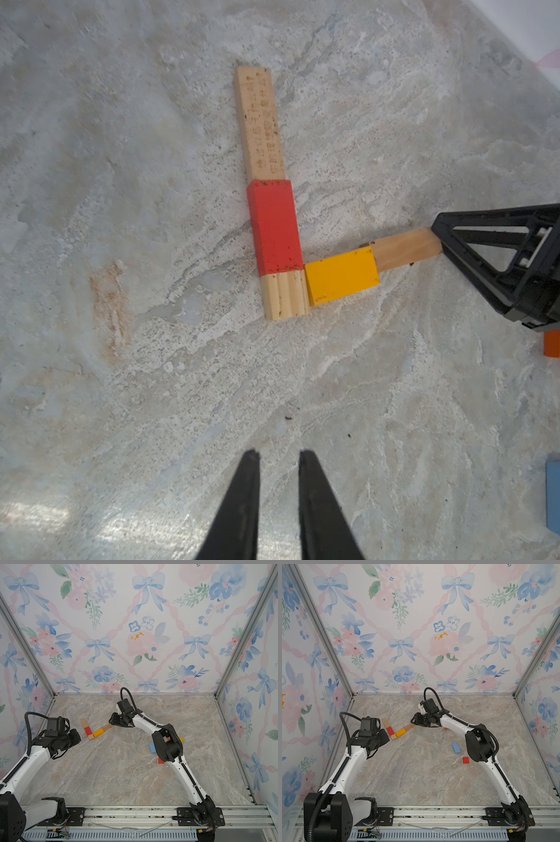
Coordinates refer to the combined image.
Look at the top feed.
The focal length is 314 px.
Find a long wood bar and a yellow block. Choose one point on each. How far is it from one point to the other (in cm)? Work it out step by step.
Long wood bar: at (260, 122), depth ≈ 21.5 cm
Yellow block: at (341, 275), depth ≈ 23.1 cm
Offset across the image ≈ 11.5 cm
Depth offset = 23.1 - 21.5 = 1.6 cm
Total distance = sqrt(offset across the image^2 + depth offset^2) = sqrt(11.5^2 + 1.6^2) = 11.6 cm
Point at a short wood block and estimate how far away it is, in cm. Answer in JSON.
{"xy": [404, 247], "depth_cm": 25.8}
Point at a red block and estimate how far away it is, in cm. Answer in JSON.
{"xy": [274, 225], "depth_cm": 21.3}
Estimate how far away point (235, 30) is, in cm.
23.0
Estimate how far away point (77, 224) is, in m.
0.183
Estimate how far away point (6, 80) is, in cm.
17.6
